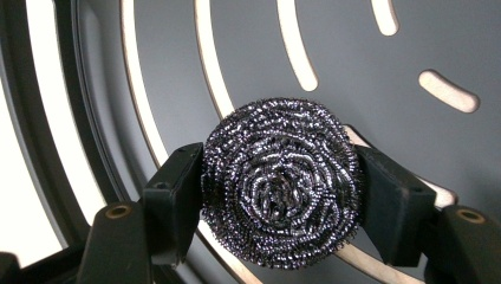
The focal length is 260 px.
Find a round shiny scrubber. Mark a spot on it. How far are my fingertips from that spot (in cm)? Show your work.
Where the fingertips would meet: at (270, 156), depth ≈ 11.2 cm
Round shiny scrubber: at (280, 179), depth ≈ 6.9 cm
Ahead = object depth - fingertip depth = 6.9 - 11.2 = -4.3 cm
Right of the fingertips ≈ -0.1 cm
Down from the fingertips ≈ 0.3 cm
Distance = sqrt(ahead^2 + right^2 + down^2) = sqrt((-4.3)^2 + (-0.1)^2 + 0.3^2) = 4.3 cm
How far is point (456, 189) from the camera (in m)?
0.110
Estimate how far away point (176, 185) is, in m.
0.066
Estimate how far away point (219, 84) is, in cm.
12.6
